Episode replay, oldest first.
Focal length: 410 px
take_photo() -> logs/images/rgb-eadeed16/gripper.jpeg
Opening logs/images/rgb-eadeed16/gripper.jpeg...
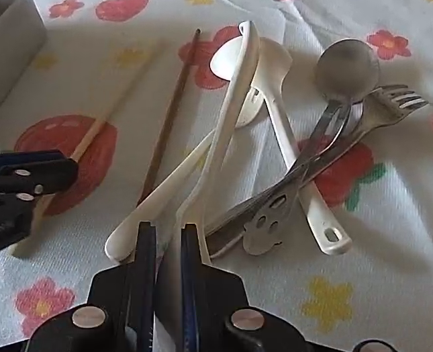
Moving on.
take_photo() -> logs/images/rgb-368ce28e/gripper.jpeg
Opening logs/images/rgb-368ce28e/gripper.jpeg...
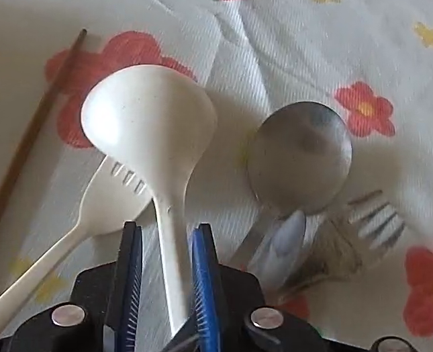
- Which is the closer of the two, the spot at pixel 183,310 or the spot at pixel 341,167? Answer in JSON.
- {"estimate": "spot at pixel 183,310"}
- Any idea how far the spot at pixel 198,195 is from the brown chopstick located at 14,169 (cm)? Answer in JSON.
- {"estimate_cm": 7.5}
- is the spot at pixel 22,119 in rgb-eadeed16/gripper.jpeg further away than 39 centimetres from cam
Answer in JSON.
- {"estimate": false}
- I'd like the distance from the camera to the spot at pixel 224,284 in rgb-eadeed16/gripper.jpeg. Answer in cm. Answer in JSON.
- {"estimate_cm": 9.9}
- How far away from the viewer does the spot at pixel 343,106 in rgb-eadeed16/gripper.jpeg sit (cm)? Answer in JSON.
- {"estimate_cm": 24.7}
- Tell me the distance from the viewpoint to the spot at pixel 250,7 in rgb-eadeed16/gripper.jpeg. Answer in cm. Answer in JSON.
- {"estimate_cm": 32.0}
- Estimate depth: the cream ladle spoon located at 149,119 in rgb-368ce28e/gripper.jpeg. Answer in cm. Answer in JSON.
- {"estimate_cm": 14.4}
